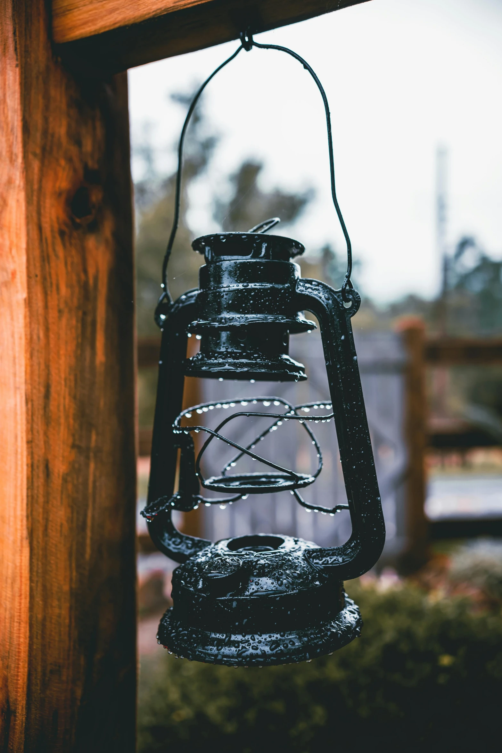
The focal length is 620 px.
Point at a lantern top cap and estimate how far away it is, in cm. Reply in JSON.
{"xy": [248, 246], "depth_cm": 35.9}
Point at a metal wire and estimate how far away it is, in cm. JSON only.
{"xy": [249, 45], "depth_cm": 35.6}
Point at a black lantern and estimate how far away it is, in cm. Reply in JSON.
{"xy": [251, 346], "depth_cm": 35.2}
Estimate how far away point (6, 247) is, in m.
0.372
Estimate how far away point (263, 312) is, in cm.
34.6
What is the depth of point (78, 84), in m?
0.402
